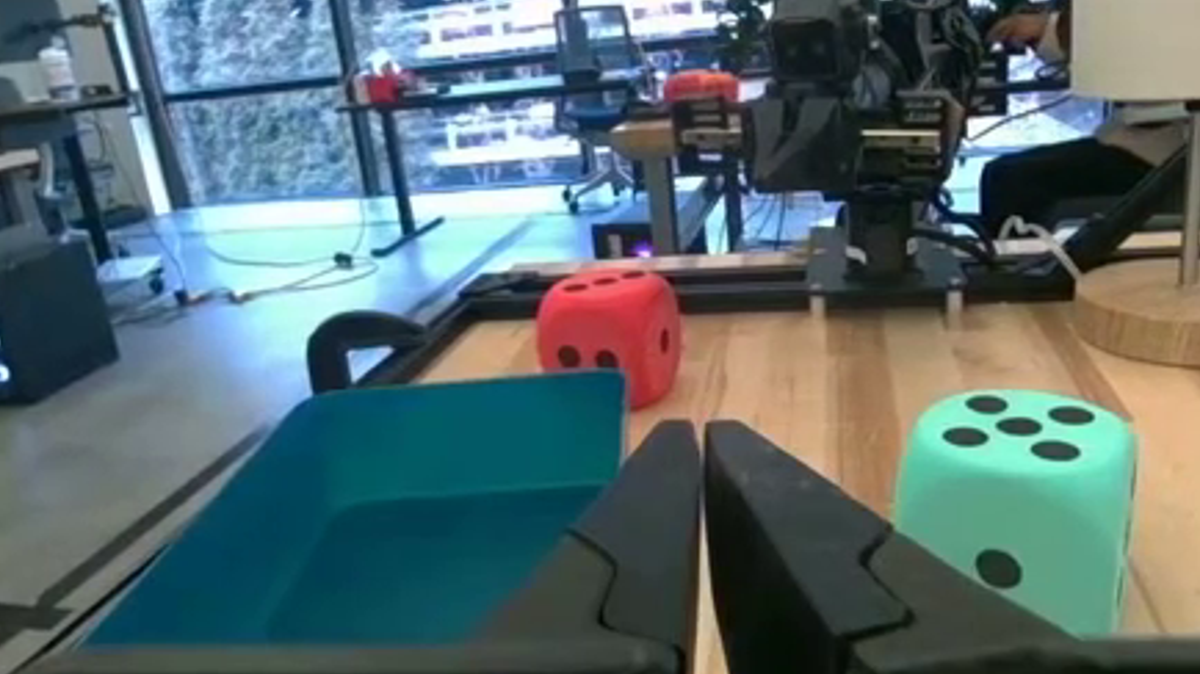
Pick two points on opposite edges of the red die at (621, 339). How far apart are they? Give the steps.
Actual span ≈ 10.0 cm
Opposite edges: (537, 339), (678, 339)
Span in the image = 678 − 537 = 141 px
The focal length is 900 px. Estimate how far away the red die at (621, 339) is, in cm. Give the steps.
Depth = focal length × actual span ÷ span in the image = 900 × 10.0 ÷ 141 = 63.8 cm
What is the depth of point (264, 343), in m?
3.55
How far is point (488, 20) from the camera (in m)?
4.61
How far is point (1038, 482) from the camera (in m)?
0.32
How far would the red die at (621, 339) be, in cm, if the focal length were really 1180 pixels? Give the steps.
Depth = focal length × actual span ÷ span in the image = 1180 × 10.0 ÷ 141 = 83.7 cm
